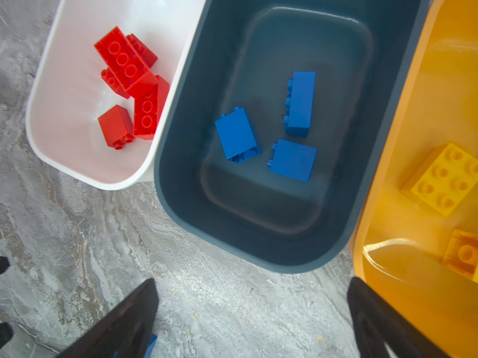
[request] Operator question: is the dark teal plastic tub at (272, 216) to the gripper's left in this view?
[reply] No
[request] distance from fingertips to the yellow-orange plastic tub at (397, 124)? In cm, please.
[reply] 13.4cm
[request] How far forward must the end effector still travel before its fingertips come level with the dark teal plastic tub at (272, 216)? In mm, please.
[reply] 107mm
